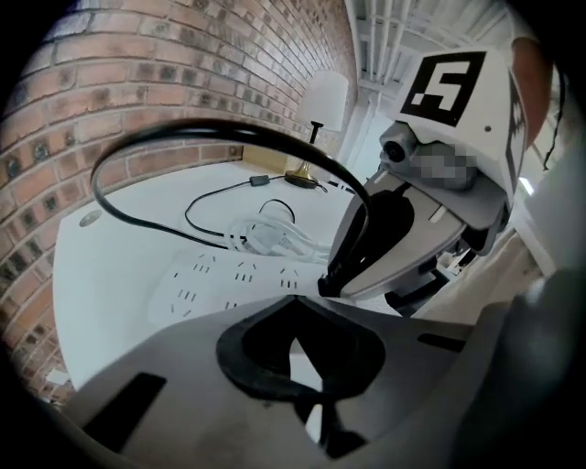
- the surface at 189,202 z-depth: 23 centimeters
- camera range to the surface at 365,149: 277 centimeters
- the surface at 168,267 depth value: 13 centimeters
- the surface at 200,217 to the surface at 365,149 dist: 366 centimeters
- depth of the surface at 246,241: 16 centimeters
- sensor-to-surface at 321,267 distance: 15 centimeters
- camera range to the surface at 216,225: 21 centimeters
